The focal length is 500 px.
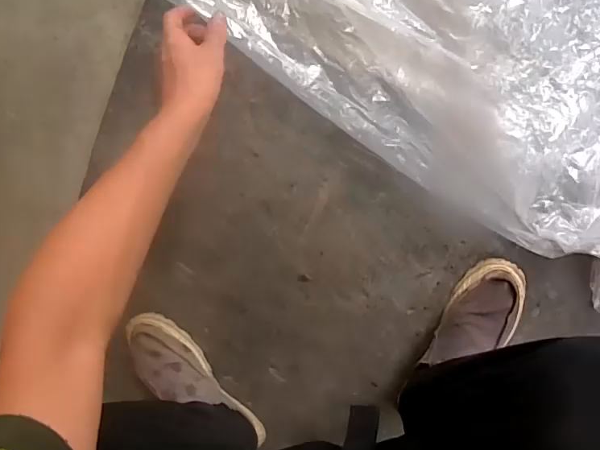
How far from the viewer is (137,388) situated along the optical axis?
0.739 metres

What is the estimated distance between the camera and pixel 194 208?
639mm

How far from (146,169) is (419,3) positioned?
1.202 feet

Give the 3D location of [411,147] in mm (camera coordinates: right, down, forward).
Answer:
(132, -90, 571)

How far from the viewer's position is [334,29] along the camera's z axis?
1.795ft

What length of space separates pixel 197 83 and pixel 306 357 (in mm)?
419

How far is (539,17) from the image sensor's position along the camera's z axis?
514 millimetres

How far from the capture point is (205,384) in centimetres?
67.2

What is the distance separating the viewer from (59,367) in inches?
11.39

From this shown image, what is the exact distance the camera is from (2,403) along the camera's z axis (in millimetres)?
268

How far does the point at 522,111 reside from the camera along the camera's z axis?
0.552 metres

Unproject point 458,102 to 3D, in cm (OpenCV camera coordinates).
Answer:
(19.0, -14.3, 55.3)

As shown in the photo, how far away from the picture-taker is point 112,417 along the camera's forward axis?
1.643 ft

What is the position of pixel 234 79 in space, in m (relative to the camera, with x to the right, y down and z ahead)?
(-0.081, -0.175, 0.577)
